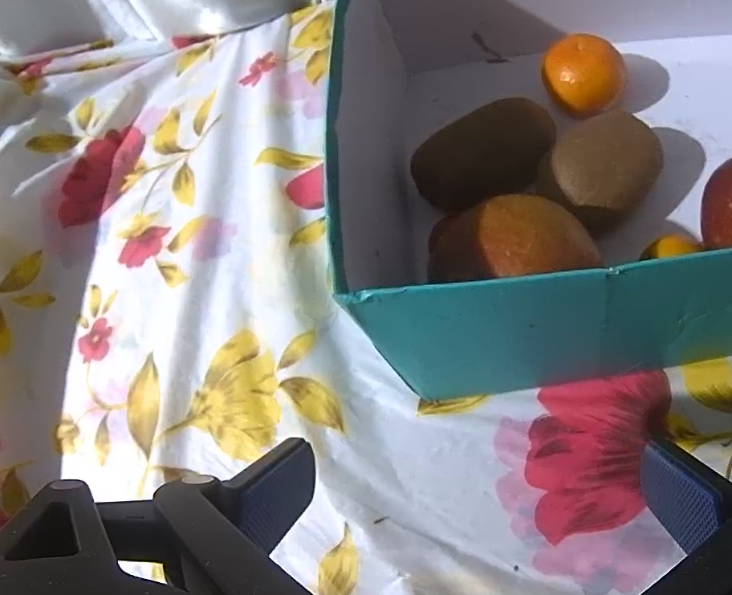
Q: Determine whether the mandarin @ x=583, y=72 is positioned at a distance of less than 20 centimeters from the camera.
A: no
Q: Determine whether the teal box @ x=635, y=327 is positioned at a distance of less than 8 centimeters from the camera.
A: no
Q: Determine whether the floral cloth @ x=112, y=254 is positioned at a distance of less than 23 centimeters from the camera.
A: no
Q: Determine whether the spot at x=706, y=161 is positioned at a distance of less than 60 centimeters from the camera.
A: yes
